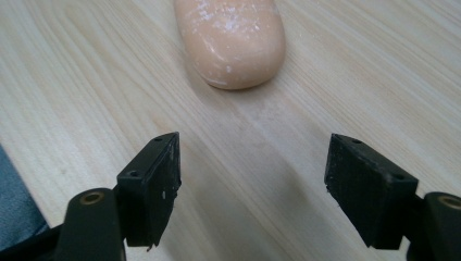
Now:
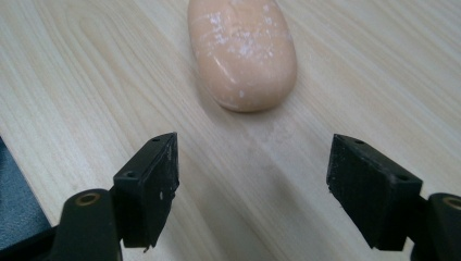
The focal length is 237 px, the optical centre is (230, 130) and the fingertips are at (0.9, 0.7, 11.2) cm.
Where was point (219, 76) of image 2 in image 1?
[205, 52]
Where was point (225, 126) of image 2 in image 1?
[215, 105]
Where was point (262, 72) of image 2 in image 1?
[249, 46]
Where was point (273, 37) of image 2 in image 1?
[259, 11]
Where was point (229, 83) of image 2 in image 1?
[216, 58]
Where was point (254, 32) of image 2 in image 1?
[240, 6]
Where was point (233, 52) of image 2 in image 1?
[218, 27]
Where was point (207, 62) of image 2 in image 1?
[192, 39]
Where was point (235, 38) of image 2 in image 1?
[220, 14]
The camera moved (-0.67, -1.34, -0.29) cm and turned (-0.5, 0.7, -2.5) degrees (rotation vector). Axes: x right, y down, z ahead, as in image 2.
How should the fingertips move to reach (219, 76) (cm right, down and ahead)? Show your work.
Same point in image 1: (205, 52)
Lens distortion: small
With the camera's turn undone = (205, 52) rotated by (0.5, -0.7, 2.5) degrees = (205, 49)
Shift in y = 49 - 76 = -27 px
Pixels from centre = 49 - 130 = -81 px
Depth = (focal length * move down - pixels from centre * move ahead) / shift = (237 * (-1.34) - (-81) * (-0.29)) / (-27) = (-317.58 - 23.49) / (-27) = -341.07 / (-27) = 12.6 cm
Right of the camera = (x - centre x) * depth / focal length = (219 - 230) * 12.6 / 237 = -0.6 cm
Down from the camera = (y - centre y) * depth / focal length = (76 - 130) * 12.6 / 237 = -2.9 cm
From the fingertips = (right, down, depth) - fingertips = (-0.6, -2.9, 12.6) - (0.9, 0.7, 11.2) = (-1.5, -3.6, 1.4) cm
Between the fingers? no
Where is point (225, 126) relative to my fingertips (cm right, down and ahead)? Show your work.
Same point in image 1: (215, 105)
Lens distortion: small
With the camera's turn undone = (215, 105) rotated by (0.5, -0.7, 2.5) degrees = (213, 102)
Shift in y = 102 - 126 = -24 px
Pixels from centre = 102 - 130 = -28 px
Depth = (focal length * move down - pixels from centre * move ahead) / shift = (237 * (-1.34) - (-28) * (-0.29)) / (-24) = (-317.58 - 8.12) / (-24) = -325.7 / (-24) = 13.6 cm
Right of the camera = (x - centre x) * depth / focal length = (225 - 230) * 13.6 / 237 = -0.3 cm
Down from the camera = (y - centre y) * depth / focal length = (126 - 130) * 13.6 / 237 = -0.2 cm
From the fingertips = (right, down, depth) - fingertips = (-0.3, -0.2, 13.6) - (0.9, 0.7, 11.2) = (-1.2, -0.9, 2.4) cm
Between the fingers? no
